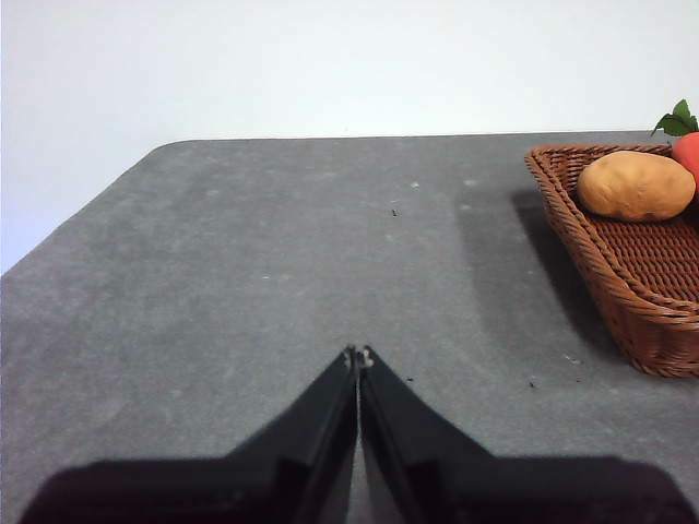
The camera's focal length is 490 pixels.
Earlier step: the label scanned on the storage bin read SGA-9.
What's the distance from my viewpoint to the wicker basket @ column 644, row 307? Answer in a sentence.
Relative to the camera, the wicker basket @ column 644, row 307 sits at a depth of 0.262 m.
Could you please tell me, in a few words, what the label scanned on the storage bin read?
It read SGA-9
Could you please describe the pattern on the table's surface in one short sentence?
The surface is a mottled dark grey with a few small specks.
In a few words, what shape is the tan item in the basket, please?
A rounded oval
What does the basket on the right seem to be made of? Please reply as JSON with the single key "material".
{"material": "wicker"}
